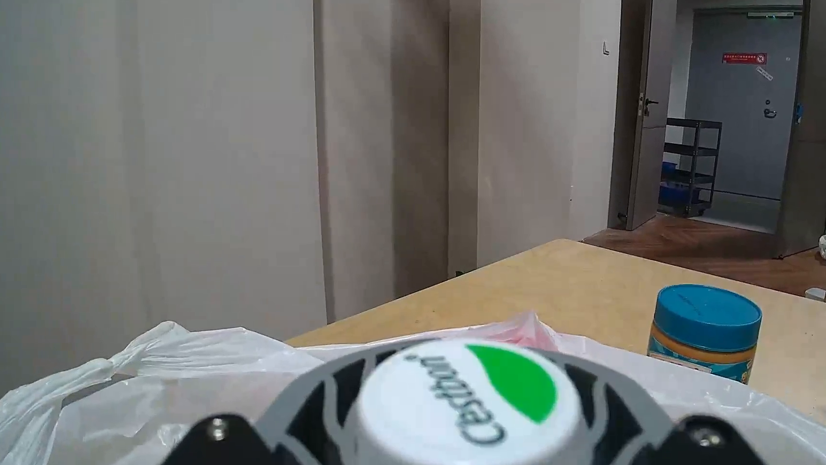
Let me know whether the blue lid exceeds 4.5 centimetres in width. yes
Which has the larger distance to the camera, the blue lid or the bag @ 58,459? blue lid
